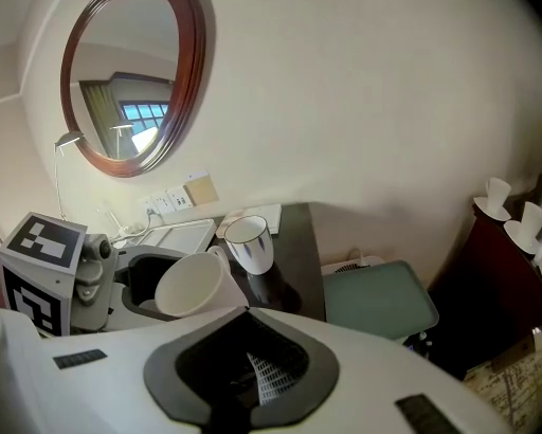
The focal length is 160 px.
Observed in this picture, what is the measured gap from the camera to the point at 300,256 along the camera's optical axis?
1.022 ft

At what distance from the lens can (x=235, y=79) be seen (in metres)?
0.326

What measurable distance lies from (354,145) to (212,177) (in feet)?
1.364

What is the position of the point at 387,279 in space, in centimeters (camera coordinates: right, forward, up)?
(36.2, 42.2, -18.4)

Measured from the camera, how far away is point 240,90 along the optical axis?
339 mm

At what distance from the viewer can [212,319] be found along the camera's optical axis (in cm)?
8.2

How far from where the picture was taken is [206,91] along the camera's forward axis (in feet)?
1.121

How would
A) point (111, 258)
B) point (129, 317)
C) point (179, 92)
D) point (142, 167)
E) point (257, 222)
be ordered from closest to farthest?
point (129, 317) < point (111, 258) < point (257, 222) < point (179, 92) < point (142, 167)

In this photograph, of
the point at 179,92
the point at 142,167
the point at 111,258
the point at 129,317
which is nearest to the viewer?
the point at 129,317

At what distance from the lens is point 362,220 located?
495mm

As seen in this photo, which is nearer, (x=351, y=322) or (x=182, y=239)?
(x=351, y=322)

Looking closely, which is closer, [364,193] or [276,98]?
[276,98]

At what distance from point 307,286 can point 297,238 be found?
0.121 metres

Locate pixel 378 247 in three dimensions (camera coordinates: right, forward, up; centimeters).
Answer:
(39.6, 53.9, -10.5)

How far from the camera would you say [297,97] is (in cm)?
34.1

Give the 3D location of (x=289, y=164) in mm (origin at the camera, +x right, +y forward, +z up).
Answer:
(53, 434, 144)

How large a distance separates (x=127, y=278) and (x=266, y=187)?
411 millimetres

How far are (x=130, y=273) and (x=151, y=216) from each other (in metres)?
0.610

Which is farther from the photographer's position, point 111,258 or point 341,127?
point 341,127

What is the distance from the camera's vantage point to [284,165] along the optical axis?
17.19 inches

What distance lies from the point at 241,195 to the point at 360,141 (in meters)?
0.369

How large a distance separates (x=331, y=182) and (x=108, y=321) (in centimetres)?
50.8

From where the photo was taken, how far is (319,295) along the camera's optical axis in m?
0.235
